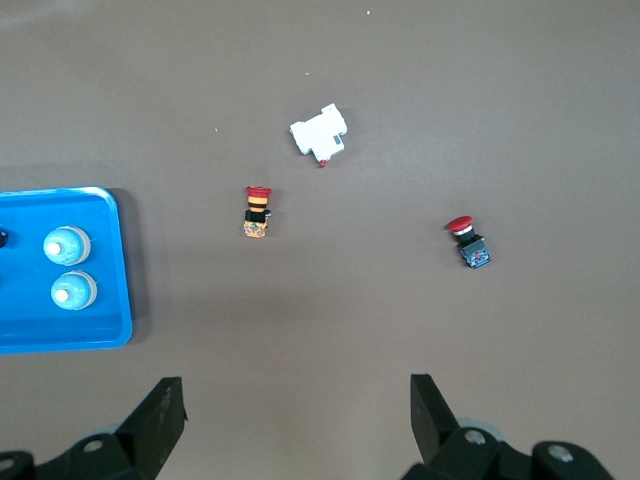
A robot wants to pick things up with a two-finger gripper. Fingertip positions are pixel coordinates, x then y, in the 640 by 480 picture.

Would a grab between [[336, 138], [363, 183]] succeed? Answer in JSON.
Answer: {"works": false, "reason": "finger_hits_object"}

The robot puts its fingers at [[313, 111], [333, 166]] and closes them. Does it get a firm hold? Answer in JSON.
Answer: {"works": true}

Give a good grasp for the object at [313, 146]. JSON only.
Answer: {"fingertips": [[297, 152], [348, 124]]}

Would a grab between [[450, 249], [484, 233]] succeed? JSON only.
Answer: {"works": true}

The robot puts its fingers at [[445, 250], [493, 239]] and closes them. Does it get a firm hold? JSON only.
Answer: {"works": true}

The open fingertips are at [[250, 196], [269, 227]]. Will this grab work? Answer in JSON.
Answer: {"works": false, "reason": "finger_hits_object"}

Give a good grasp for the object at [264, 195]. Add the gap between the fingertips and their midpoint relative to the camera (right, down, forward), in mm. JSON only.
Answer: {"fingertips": [[242, 209], [277, 213]], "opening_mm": 57, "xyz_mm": [-99, -47, 614]}

